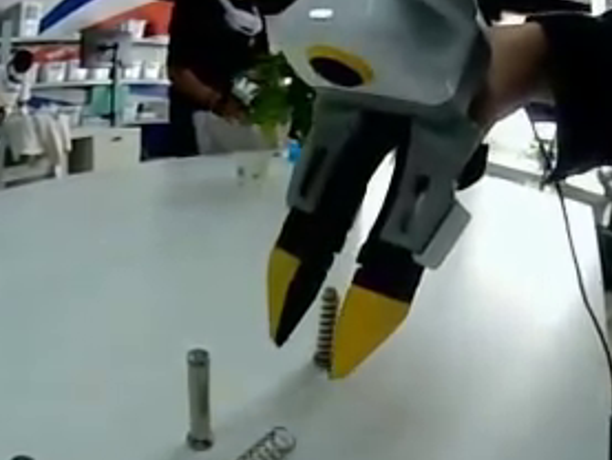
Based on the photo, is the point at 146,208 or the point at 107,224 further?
the point at 146,208

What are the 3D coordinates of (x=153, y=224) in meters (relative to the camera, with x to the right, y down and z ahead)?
(-0.232, -0.015, 0.694)

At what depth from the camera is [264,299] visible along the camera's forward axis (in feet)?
1.466

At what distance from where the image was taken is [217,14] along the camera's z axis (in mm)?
1487

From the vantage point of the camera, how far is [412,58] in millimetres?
161

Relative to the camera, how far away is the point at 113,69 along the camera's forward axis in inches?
152.89

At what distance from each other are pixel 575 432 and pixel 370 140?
25.2cm

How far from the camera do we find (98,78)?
13.548ft

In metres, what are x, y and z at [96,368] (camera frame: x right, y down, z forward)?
(-0.153, 0.094, 0.302)

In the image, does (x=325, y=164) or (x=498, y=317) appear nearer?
(x=325, y=164)

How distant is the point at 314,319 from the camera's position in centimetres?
41.3

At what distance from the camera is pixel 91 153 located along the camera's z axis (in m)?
2.972

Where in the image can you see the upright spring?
(325, 328)

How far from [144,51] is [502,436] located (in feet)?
16.783

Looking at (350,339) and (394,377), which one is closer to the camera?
(350,339)

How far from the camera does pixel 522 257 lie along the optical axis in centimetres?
72.9

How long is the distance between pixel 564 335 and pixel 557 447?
0.711ft

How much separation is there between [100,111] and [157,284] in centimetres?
421.9
